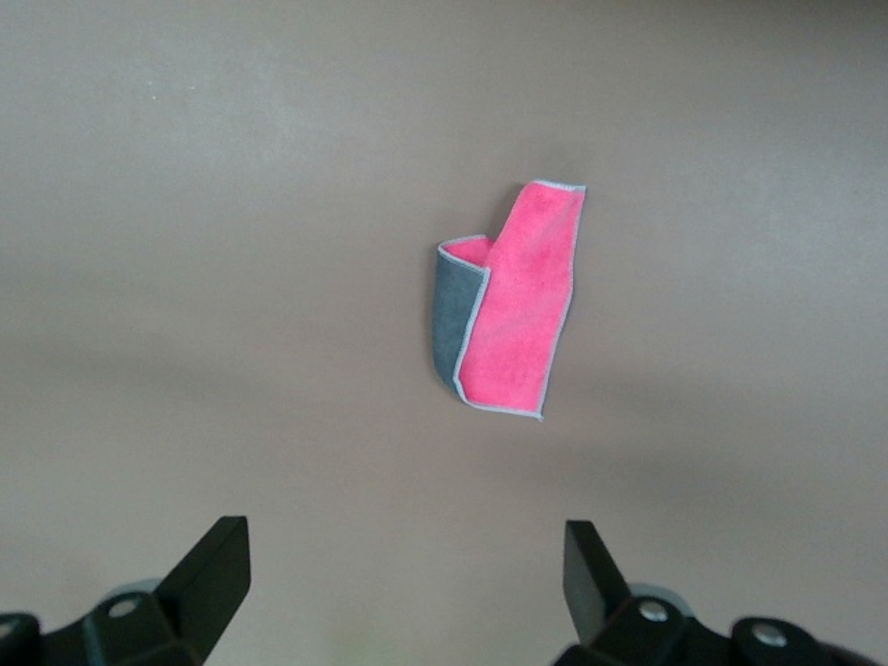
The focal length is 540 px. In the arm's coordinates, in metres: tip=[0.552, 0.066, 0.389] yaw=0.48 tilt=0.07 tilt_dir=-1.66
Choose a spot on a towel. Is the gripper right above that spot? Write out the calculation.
Towel: at (504, 290)
Spot straight below the gripper: (447, 329)
Offset right in the image: about 0.056 m
Offset up in the image: about 0.038 m
Image right, in the arm's axes = (cos(yaw), sin(yaw)) = (cos(0.48), sin(0.48)) = (0.887, 0.462)
Image up, in the arm's axes = (-sin(yaw), cos(yaw)) = (-0.462, 0.887)
Move = offset right * image right + offset up * image up = 0.056 * (0.887, 0.462) + 0.038 * (-0.462, 0.887) = (0.032, 0.060) m
Goal = tip + move = (0.552, 0.066) + (0.032, 0.060) = (0.584, 0.126) m
Distance to move = sqrt(0.032^2 + 0.060^2) = 0.068 m
Lined up (within 0.02 m)? 0.068 >= 0.02, so no
